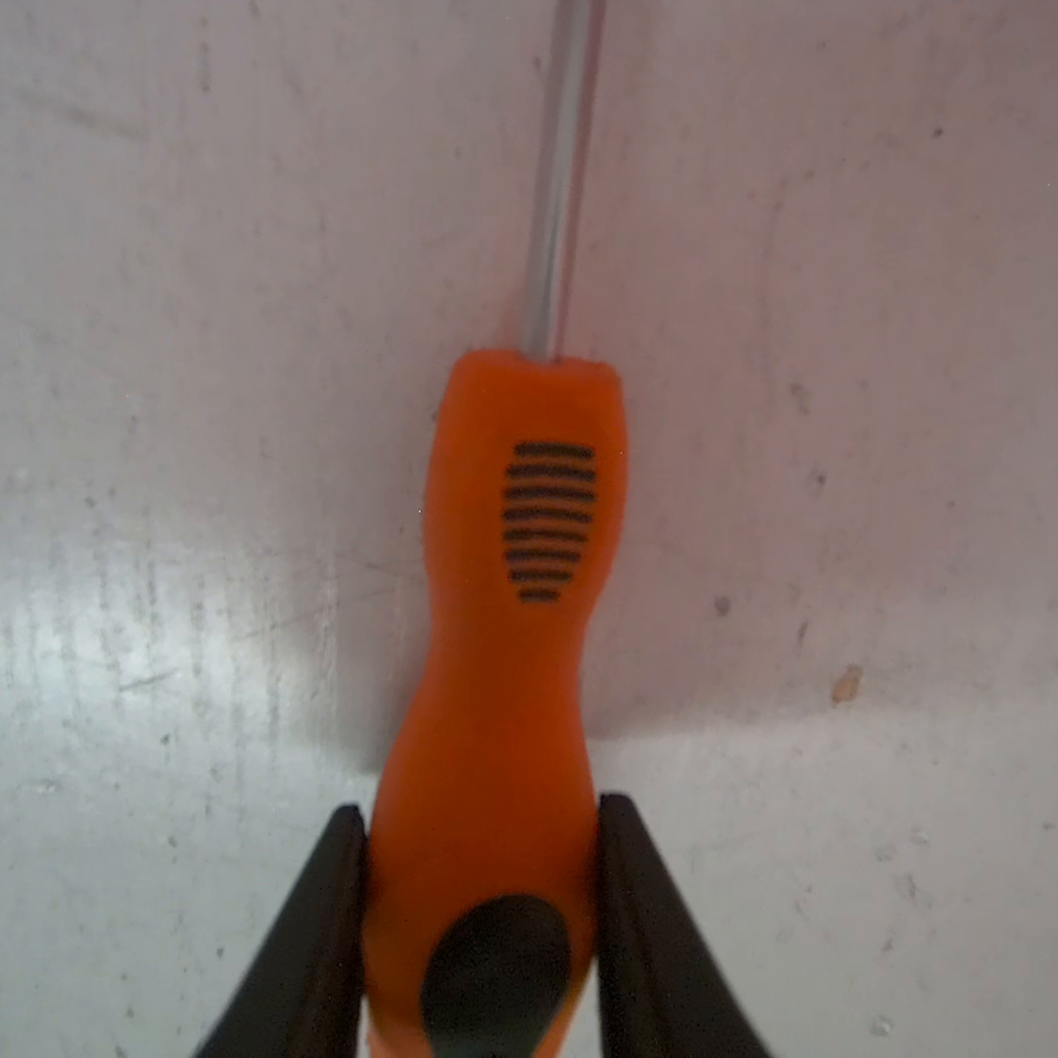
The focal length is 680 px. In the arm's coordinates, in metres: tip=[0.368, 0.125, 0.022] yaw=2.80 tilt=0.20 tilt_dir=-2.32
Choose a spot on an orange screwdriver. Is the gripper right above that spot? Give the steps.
Orange screwdriver: at (484, 811)
Where the gripper would land: (495, 838)
Error right in the image ≈ -0.003 m
Error up in the image ≈ 0.017 m
Image right, in the arm's axes = (cos(yaw), sin(yaw)) = (cos(2.80), sin(2.80)) = (-0.942, 0.335)
Image up, in the arm's axes = (-sin(yaw), cos(yaw)) = (-0.335, -0.942)
Move = error right × image right + error up × image up = -0.003 × (-0.942, 0.335) + 0.017 × (-0.335, -0.942) = (-0.003, -0.017) m
Target = tip + move = (0.368, 0.125) + (-0.003, -0.017) = (0.365, 0.108) m
Length of the move = √((-0.003)² + (-0.017)²) = 0.017 m
Lined up (within 0.02 m)? 0.017 < 0.02, so yes
